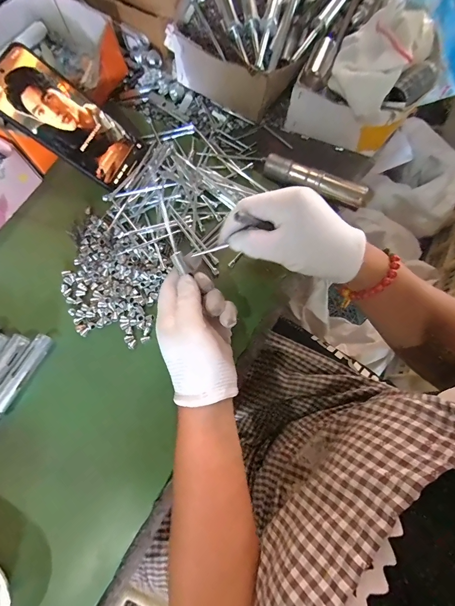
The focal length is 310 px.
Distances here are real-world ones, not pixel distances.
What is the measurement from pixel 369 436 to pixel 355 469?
26 mm

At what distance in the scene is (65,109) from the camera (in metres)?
0.335

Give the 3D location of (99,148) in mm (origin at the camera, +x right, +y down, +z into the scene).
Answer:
(-146, -177, 352)

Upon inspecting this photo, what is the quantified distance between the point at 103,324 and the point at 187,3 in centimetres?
38.7

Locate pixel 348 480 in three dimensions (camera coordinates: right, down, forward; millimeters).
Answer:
(82, 121, 209)

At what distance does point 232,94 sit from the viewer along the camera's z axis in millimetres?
375

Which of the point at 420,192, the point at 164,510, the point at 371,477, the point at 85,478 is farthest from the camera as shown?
the point at 420,192

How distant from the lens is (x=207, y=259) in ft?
1.138

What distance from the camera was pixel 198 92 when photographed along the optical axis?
399mm

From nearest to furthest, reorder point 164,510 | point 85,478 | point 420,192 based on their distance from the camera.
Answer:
point 164,510, point 85,478, point 420,192

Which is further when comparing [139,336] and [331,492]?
[139,336]

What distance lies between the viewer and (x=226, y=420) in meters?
0.272

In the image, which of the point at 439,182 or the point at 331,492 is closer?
the point at 331,492

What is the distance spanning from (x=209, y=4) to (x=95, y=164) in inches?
9.07

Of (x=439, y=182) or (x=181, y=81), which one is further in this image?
(x=439, y=182)

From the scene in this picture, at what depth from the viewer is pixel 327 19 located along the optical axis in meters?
0.344

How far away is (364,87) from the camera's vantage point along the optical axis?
1.021 feet

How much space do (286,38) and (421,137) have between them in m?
0.582

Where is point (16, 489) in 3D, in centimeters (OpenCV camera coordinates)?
(-20.4, 18.0, 29.6)

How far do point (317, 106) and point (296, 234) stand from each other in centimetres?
19.2

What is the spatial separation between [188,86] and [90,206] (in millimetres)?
201

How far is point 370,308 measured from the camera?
32.4 centimetres

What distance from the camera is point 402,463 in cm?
19.5
